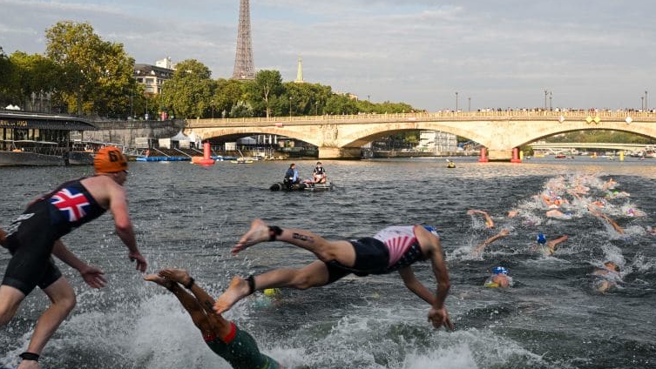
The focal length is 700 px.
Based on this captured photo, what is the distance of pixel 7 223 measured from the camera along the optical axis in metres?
24.8

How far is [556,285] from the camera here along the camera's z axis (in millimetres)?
14433

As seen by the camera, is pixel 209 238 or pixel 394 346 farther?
pixel 209 238

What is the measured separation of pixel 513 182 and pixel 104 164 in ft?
166

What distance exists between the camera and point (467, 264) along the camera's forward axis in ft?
54.9

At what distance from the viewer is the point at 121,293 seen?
12.9 m

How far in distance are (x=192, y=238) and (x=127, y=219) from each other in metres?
15.3

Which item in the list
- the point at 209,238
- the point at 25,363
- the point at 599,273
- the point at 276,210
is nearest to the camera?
the point at 25,363

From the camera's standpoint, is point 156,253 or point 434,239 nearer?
point 434,239

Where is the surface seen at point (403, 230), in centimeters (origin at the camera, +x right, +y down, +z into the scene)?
(81, 49, 751)

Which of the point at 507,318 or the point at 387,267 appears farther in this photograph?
the point at 507,318

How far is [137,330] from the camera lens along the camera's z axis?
32.4ft

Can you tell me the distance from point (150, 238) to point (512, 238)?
35.8ft

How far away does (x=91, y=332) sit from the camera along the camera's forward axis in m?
9.91

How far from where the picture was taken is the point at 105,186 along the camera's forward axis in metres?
6.50

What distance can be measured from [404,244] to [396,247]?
9cm

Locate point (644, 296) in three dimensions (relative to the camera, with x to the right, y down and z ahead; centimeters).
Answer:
(605, 214, 1352)

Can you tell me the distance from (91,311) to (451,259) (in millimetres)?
9118

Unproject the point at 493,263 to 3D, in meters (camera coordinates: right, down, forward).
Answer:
(3.96, 1.89, 16.78)

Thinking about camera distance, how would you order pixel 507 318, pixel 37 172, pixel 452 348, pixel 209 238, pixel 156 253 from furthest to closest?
pixel 37 172 > pixel 209 238 > pixel 156 253 > pixel 507 318 > pixel 452 348

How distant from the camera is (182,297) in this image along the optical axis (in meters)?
6.73

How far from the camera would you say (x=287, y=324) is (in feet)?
35.8

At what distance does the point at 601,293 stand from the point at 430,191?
106 feet
